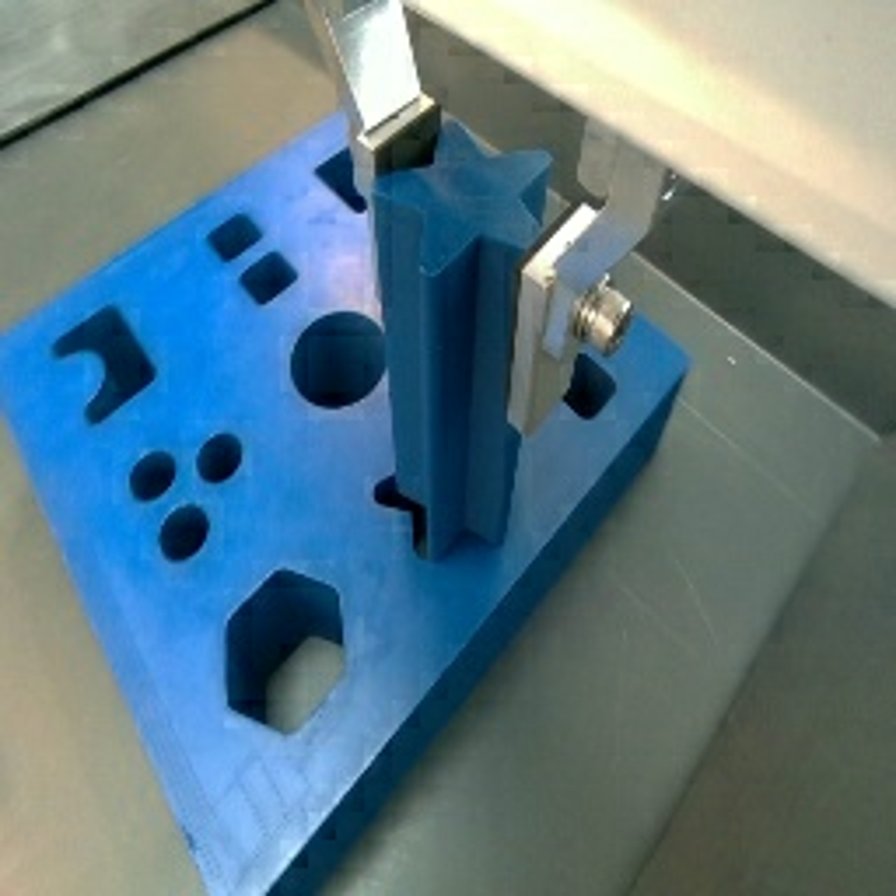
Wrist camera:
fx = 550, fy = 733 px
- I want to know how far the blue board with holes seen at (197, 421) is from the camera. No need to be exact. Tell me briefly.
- I'd say 228 mm.
